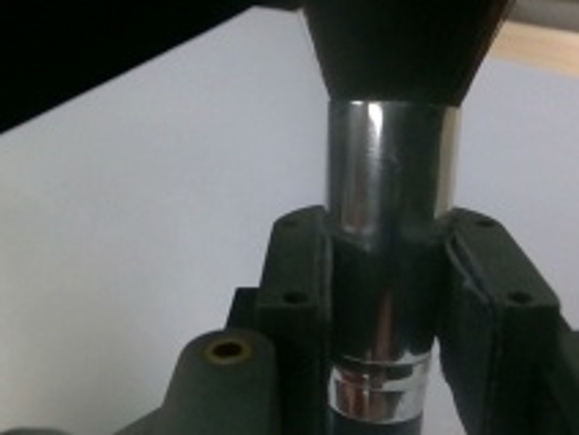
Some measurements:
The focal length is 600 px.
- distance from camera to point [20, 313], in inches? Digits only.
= 12.4
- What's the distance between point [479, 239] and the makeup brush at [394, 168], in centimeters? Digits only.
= 1.6
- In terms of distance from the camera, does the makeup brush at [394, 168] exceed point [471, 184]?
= no
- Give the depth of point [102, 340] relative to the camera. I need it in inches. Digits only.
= 11.1
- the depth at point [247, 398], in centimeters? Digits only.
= 5.6
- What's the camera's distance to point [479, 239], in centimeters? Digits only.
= 8.0
